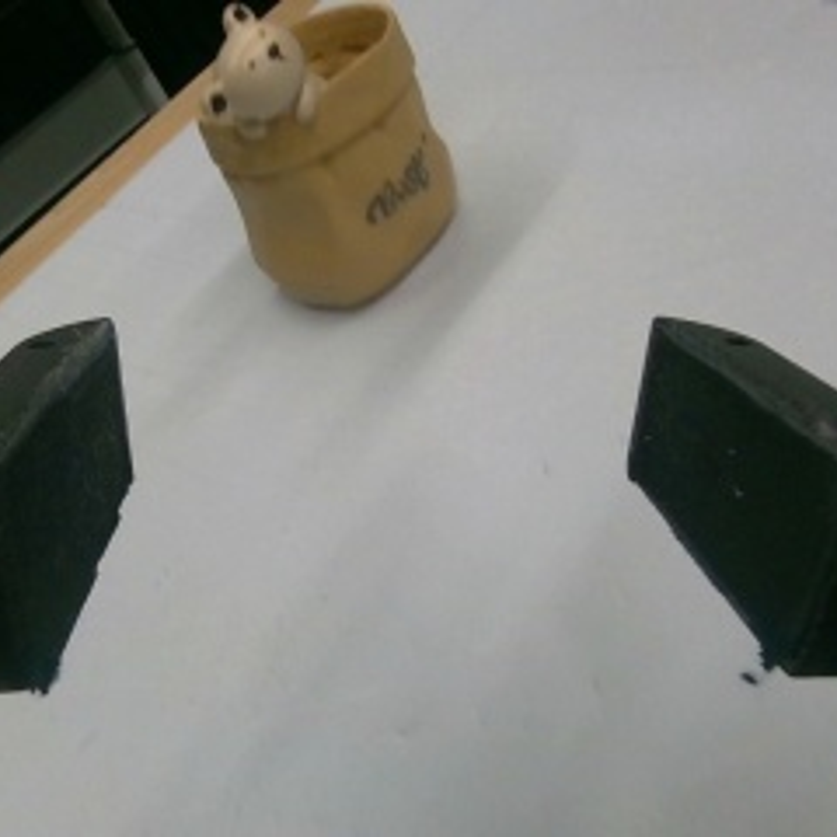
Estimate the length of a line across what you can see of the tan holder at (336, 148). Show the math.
Real span ≈ 7.5 cm
Edge pixels: (223, 180), (424, 110)
Apparent span = sqrt((424 - 223)^2 + (180 - 110)^2) = 213 px
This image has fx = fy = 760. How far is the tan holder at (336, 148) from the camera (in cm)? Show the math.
Depth = focal length * real span / apparent span = 760 * 7.5 / 213 = 26.8 cm
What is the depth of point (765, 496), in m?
0.083
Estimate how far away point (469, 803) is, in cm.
16.2
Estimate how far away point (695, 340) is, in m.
0.098
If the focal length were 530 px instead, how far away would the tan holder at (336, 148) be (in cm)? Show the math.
Depth = focal length * real span / apparent span = 530 * 7.5 / 213 = 18.7 cm
